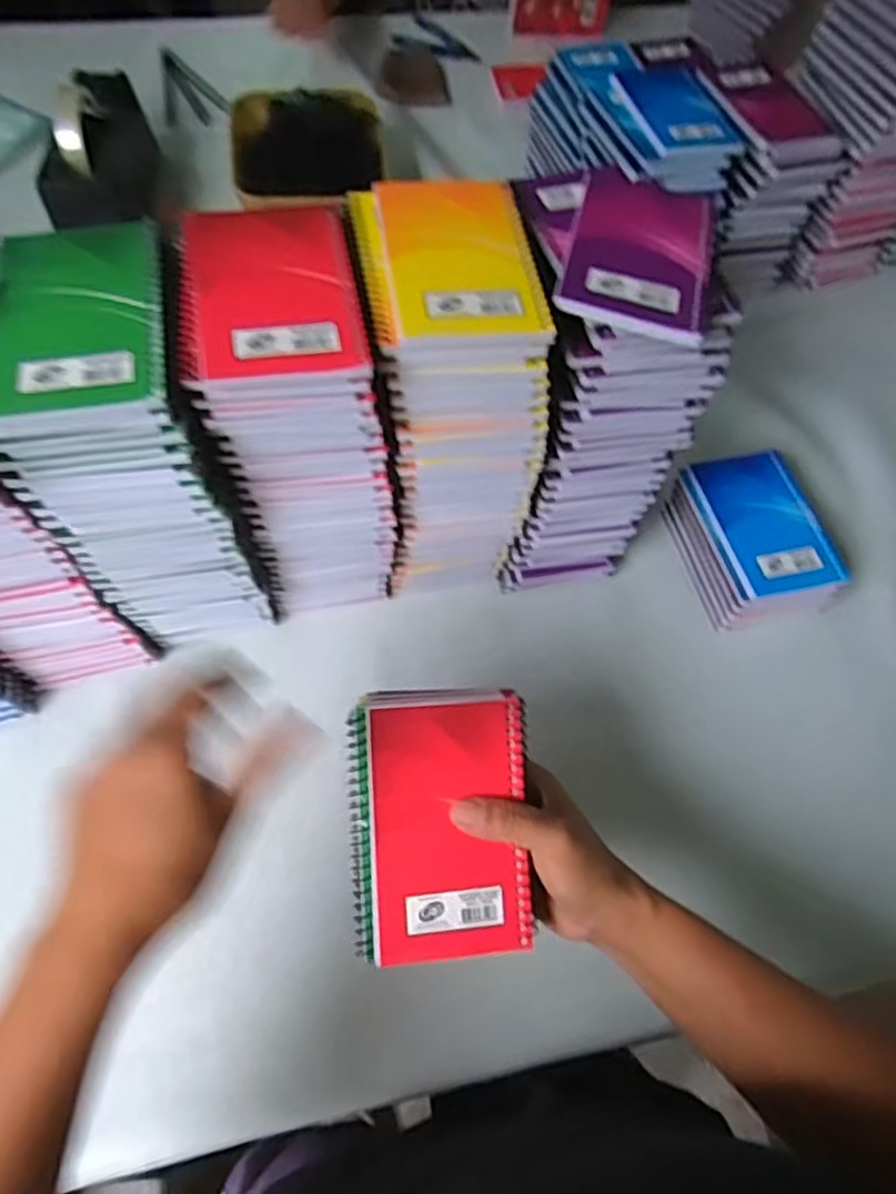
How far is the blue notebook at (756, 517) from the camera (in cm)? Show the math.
Edge pixels: (731, 457), (802, 594)
Physical size: about 12.4 cm
Size in the image = sqrt((802 - 731)^2 + (594 - 457)^2) = 154 px
Focal length: about 730 px
Distance from the camera = focal length * physical size / size in the image = 730 * 12.4 / 154 = 58.8 cm
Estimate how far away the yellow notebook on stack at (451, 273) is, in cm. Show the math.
Edge pixels: (374, 188), (551, 342)
Physical size: about 12.9 cm
Size in the image = sqrt((551 - 374)^2 + (342 - 188)^2) = 235 px
Distance from the camera = focal length * physical size / size in the image = 730 * 12.9 / 235 = 40.1 cm
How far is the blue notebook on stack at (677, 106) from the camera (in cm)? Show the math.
Edge pixels: (609, 77), (742, 146)
Physical size: about 13.9 cm
Size in the image = sqrt((742 - 609)^2 + (146 - 77)^2) = 150 px
Distance from the camera = focal length * physical size / size in the image = 730 * 13.9 / 150 = 67.6 cm
